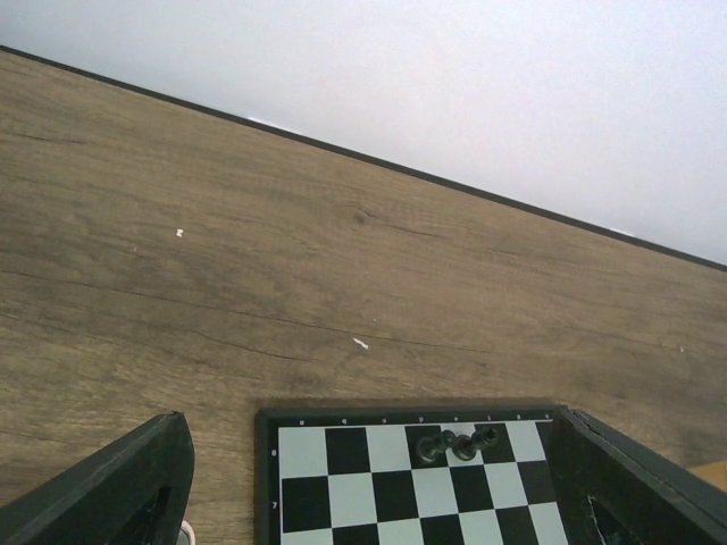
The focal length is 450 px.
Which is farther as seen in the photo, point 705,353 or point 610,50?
point 705,353

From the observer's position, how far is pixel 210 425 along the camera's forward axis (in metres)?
0.306

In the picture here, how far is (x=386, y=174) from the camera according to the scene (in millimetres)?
525

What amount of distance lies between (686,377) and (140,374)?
1.894ft

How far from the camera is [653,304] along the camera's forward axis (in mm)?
576

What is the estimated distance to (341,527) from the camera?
0.284 meters

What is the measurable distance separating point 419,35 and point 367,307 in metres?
0.274

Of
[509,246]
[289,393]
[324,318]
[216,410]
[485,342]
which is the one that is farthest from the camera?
[509,246]

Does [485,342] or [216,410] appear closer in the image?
[216,410]

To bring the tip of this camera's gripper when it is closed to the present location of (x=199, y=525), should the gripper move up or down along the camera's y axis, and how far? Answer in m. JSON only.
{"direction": "down", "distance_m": 0.119}

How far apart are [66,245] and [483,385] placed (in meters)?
0.366

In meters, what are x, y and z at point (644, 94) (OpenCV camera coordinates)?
(0.309, -0.203, 0.492)

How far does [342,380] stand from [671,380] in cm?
40.0

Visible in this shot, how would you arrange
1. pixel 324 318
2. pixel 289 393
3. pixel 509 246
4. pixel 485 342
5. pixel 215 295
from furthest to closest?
1. pixel 509 246
2. pixel 485 342
3. pixel 324 318
4. pixel 215 295
5. pixel 289 393

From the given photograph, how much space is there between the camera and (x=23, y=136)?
37.8cm

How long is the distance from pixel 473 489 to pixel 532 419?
0.092 metres

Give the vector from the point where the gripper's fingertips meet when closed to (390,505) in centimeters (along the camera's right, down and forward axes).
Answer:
(1.5, 12.2, 20.8)

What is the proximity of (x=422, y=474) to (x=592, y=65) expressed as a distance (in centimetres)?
43.9

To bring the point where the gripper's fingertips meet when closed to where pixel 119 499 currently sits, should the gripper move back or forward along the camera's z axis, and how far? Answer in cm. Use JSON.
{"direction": "back", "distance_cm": 2.6}

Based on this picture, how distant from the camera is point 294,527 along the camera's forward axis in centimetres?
27.5

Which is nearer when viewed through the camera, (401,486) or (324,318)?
(401,486)

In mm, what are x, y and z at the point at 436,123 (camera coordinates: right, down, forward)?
(81, -180, 521)

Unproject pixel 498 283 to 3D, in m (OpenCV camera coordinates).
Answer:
(0.143, 0.008, 0.491)

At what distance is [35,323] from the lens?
0.989 feet

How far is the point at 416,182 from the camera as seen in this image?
537mm

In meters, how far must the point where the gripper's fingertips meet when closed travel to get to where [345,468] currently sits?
0.233

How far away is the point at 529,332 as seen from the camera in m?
0.466
